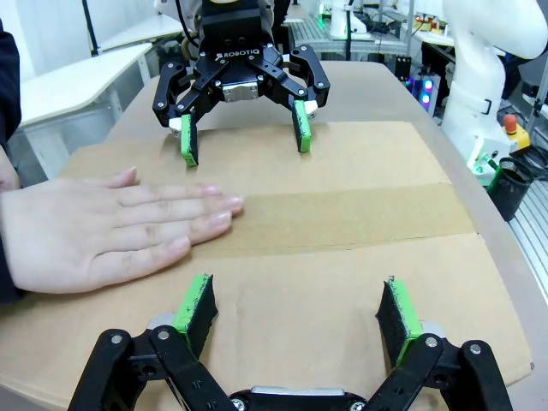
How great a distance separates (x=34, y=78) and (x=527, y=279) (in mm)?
1851

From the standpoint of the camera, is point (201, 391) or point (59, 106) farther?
point (59, 106)

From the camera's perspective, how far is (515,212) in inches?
19.79

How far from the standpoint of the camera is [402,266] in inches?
6.41

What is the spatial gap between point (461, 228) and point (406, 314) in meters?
0.101

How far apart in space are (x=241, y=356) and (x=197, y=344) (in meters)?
0.026

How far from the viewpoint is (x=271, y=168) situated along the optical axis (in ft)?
0.767

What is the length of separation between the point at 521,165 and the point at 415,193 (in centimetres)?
51.0

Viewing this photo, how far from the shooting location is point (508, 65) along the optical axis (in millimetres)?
1532

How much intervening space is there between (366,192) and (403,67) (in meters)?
1.597

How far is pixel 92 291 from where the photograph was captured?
0.522 feet

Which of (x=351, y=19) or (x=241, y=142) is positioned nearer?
(x=241, y=142)

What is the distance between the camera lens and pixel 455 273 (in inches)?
6.07

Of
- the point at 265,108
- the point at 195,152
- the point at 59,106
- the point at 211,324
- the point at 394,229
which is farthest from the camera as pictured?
the point at 59,106

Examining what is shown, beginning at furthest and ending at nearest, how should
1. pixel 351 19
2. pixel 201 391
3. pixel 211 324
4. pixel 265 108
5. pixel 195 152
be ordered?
1. pixel 351 19
2. pixel 265 108
3. pixel 195 152
4. pixel 211 324
5. pixel 201 391

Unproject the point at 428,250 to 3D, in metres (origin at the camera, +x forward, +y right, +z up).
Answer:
(0.168, 0.092, -0.024)

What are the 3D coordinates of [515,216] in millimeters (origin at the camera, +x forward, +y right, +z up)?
(498, 493, -12)

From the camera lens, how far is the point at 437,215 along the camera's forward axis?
0.614 ft

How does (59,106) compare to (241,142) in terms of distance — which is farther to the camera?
(59,106)

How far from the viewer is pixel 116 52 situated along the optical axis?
1.073 meters

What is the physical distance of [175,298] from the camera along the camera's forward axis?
157 mm

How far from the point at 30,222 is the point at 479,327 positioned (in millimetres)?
255

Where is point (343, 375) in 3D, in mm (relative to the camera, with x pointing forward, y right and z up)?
(123, 31, -74)
